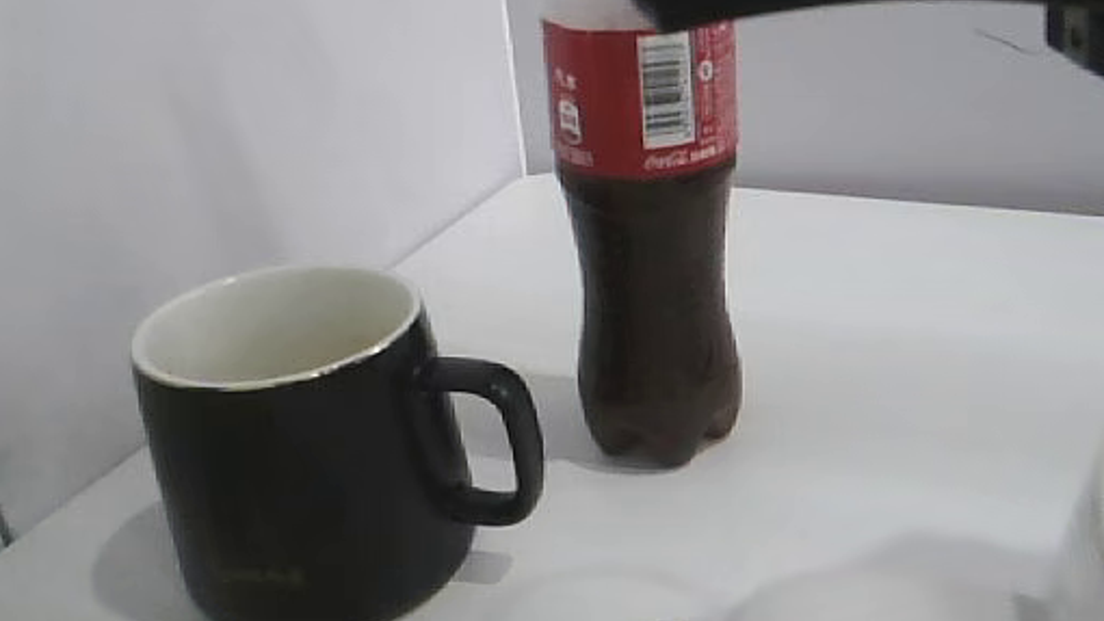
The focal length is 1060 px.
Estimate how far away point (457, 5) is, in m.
0.59
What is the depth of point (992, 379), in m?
0.45
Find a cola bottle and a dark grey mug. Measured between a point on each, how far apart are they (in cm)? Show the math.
Cola bottle: pixel (650, 245), depth: about 35.4 cm
Dark grey mug: pixel (304, 451), depth: about 29.2 cm
Offset across the image: about 11.4 cm
Depth offset = 35.4 - 29.2 = 6.2 cm
Distance = sqrt(offset across the image^2 + depth offset^2) = sqrt(11.4^2 + 6.2^2) = 13.0 cm
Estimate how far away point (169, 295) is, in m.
0.42
